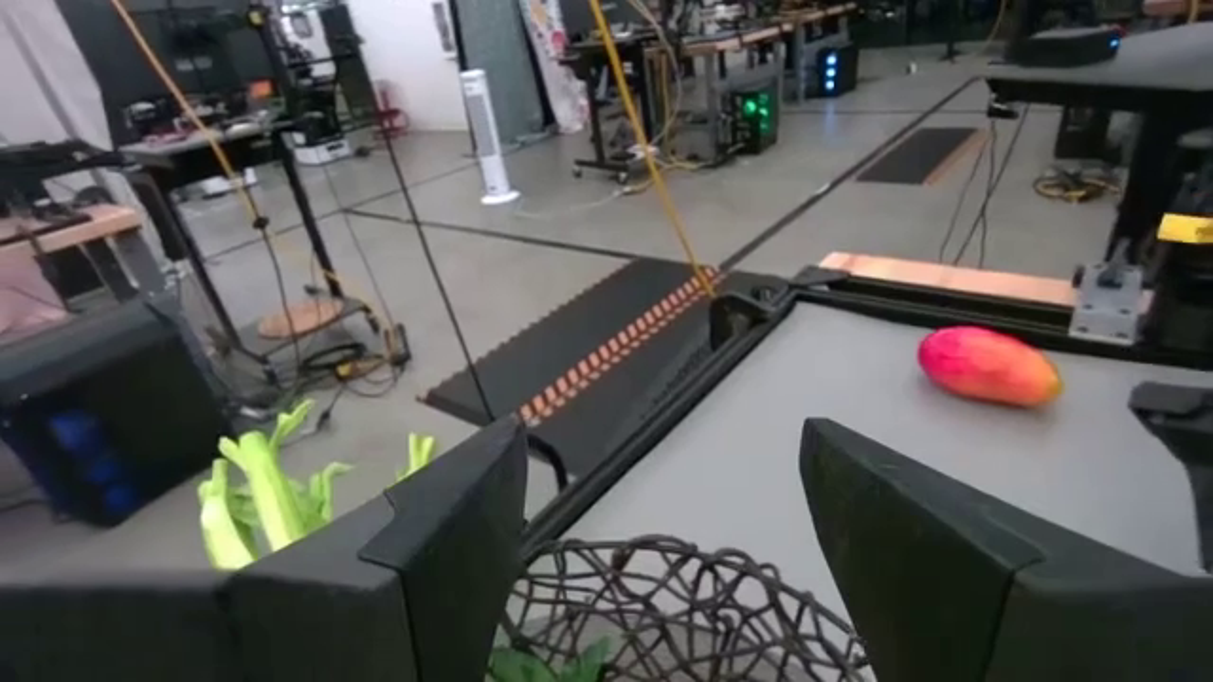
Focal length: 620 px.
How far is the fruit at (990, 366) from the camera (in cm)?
53.7
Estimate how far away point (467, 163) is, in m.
5.580
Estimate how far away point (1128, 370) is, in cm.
56.0
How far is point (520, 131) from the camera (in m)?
5.795
